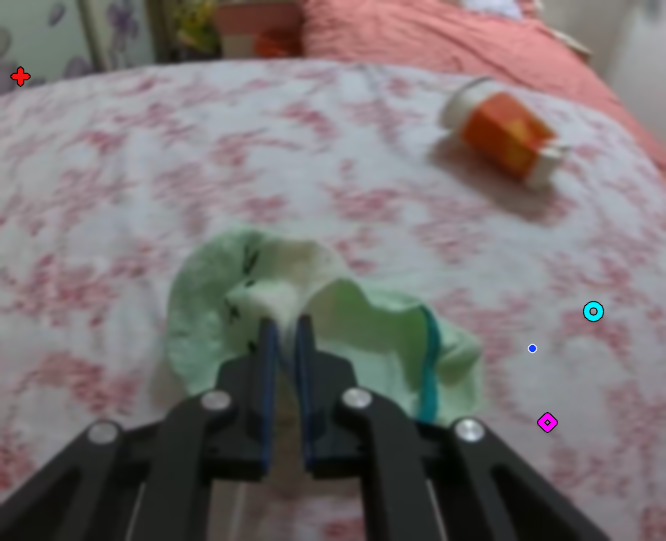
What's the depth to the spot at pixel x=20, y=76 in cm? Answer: 66.7 centimetres
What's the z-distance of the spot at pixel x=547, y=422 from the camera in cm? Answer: 13.5 centimetres
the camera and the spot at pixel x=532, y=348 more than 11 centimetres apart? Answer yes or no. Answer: Yes
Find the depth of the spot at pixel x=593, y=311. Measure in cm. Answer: 17.2 centimetres
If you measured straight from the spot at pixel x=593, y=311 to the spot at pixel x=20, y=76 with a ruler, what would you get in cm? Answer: 133.4 centimetres
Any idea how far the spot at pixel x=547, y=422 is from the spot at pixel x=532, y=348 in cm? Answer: 3.8 centimetres
